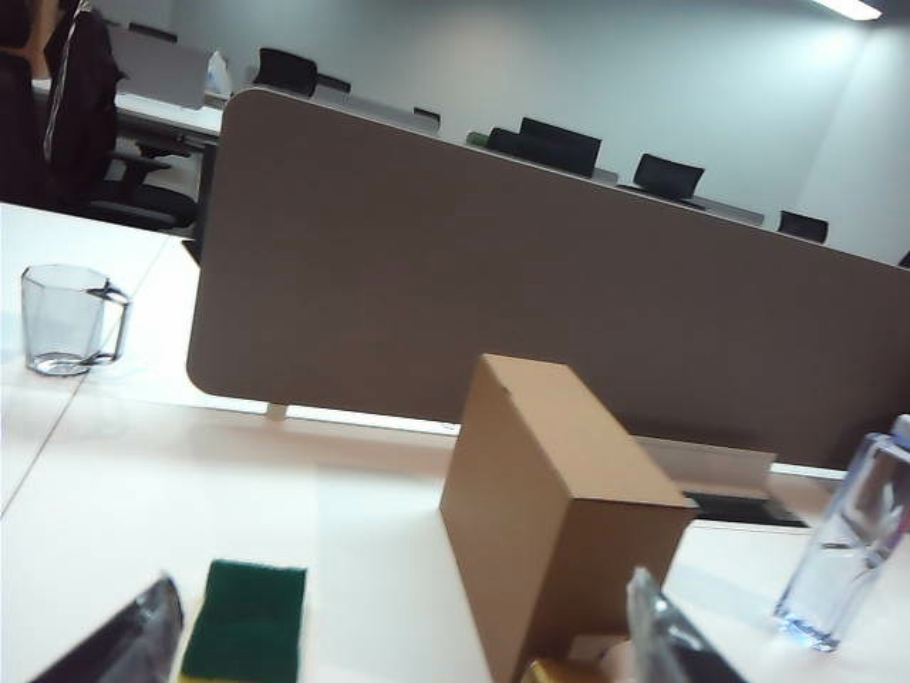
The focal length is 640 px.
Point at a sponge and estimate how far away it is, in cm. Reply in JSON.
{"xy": [245, 639], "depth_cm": 41.6}
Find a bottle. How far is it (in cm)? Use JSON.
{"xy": [868, 515], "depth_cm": 57.3}
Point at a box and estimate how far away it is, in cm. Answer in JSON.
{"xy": [558, 504], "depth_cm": 41.2}
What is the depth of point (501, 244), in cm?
72.4
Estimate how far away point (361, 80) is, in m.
4.566
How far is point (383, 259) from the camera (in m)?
0.695
